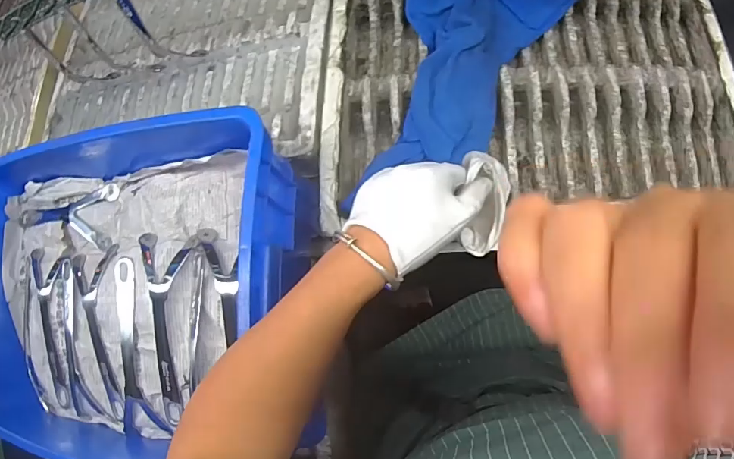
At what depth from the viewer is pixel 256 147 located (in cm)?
40.8

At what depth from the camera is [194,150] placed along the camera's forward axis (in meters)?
0.497

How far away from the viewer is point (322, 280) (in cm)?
33.0

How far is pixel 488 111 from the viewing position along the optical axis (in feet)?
1.725

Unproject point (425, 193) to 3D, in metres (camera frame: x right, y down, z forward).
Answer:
(0.042, -0.026, 0.334)

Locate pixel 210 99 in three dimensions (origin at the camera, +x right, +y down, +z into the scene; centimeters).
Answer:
(-23.2, -18.0, 62.7)

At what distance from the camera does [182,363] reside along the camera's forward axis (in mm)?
482

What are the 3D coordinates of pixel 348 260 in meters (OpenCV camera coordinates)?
(-0.013, 0.022, 0.328)

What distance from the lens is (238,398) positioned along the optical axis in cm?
30.0

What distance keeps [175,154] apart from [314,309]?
0.303 meters

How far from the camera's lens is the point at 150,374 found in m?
0.486

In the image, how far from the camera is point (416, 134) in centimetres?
52.6

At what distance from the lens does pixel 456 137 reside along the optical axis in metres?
0.521
